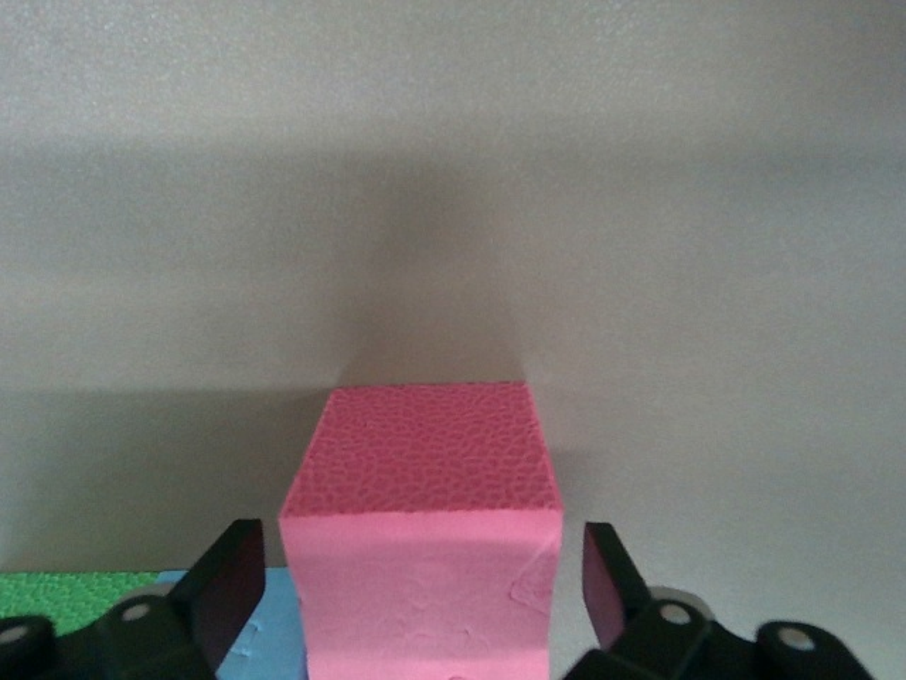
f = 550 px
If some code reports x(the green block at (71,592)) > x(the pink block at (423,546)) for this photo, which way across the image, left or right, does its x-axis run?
left
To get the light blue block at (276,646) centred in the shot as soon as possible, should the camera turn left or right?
left
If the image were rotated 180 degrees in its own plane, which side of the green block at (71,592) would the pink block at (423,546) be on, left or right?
left
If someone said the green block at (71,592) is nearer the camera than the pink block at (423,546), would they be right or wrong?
wrong
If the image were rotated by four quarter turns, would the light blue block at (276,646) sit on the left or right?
left
